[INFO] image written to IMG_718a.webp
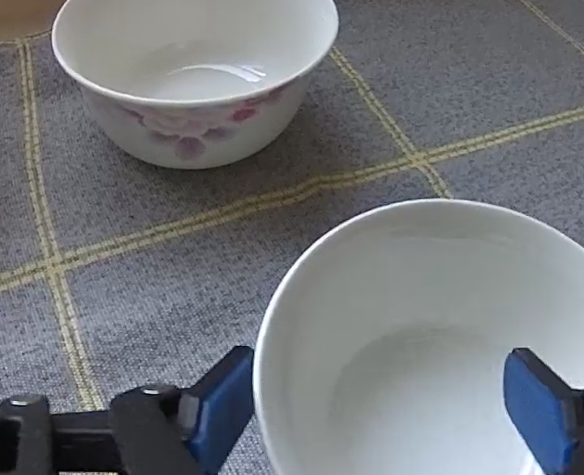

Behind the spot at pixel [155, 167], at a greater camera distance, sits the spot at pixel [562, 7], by 0.106m.
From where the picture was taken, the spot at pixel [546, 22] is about 0.336m away.
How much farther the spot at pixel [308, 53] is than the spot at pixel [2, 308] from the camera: 0.031m.
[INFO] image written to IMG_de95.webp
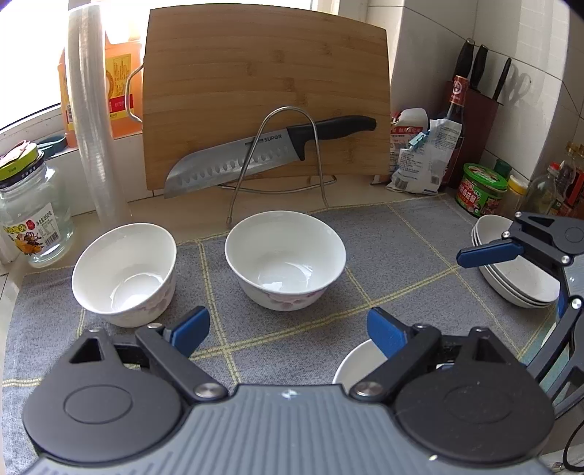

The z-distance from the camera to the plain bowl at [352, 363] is 0.178m.
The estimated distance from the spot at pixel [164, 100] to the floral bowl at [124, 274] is 0.208m.
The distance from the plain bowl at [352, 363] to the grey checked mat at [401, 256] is 0.203m.
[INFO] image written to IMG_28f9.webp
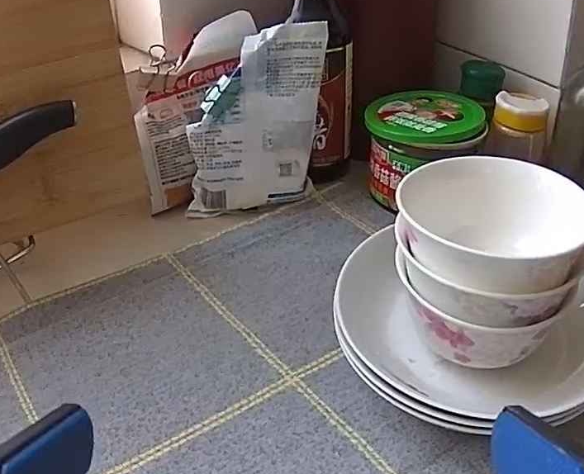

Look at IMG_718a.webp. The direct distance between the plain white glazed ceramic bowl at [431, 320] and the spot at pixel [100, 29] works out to 0.178m.
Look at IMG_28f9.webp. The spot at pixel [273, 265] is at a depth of 0.463m.
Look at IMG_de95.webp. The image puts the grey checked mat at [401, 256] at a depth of 0.338m.
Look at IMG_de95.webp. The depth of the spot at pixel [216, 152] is 0.309m.
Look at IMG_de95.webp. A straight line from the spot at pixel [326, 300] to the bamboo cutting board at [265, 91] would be 0.263m long.
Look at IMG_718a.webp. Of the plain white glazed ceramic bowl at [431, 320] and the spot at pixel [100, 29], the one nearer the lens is the plain white glazed ceramic bowl at [431, 320].
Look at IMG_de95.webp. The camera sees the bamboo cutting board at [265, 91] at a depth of 0.307m.
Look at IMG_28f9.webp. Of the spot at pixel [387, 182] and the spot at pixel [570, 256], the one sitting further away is the spot at pixel [387, 182].
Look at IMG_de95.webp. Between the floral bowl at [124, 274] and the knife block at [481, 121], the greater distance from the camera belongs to the knife block.
